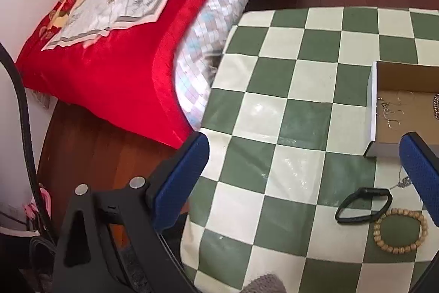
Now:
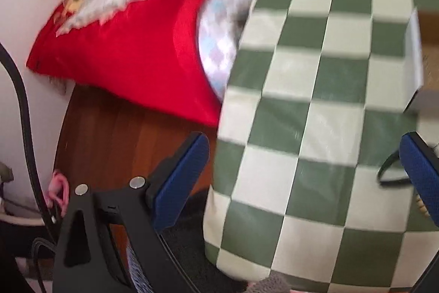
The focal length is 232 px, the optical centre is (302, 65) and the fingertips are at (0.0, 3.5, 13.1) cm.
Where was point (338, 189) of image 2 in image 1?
[300, 225]
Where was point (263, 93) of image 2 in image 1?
[233, 134]
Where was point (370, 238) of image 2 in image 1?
[330, 268]
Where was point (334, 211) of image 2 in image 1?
[297, 244]
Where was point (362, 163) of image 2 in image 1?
[322, 203]
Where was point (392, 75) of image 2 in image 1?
[355, 119]
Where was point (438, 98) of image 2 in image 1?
[393, 147]
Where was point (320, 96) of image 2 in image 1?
[284, 141]
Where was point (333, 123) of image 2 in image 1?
[296, 166]
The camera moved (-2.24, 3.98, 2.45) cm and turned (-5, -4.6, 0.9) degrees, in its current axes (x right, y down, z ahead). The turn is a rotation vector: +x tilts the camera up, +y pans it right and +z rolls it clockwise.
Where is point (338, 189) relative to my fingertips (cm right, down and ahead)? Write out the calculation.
In image 1: (300, 225)
Lens distortion: too large to triangulate
Depth by eye: about 25.8 cm
Right of the camera: about 4.4 cm
Down from the camera: about 15.4 cm
Offset = (right, down, depth) - fingertips = (4.4, 15.4, 25.8) - (0.0, 3.5, 13.1) = (4.4, 11.9, 12.7) cm
Between the fingers? no
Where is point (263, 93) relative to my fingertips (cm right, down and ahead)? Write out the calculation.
In image 1: (233, 134)
Lens distortion: too large to triangulate
Depth by eye: about 34.7 cm
Right of the camera = (x - centre x) * depth / focal length = (263 - 302) * 34.7 / 232 = -5.8 cm
Down from the camera = (y - centre y) * depth / focal length = (93 - 65) * 34.7 / 232 = 4.2 cm
Offset = (right, down, depth) - fingertips = (-5.8, 4.2, 34.7) - (0.0, 3.5, 13.1) = (-5.8, 0.7, 21.6) cm
Between the fingers? no
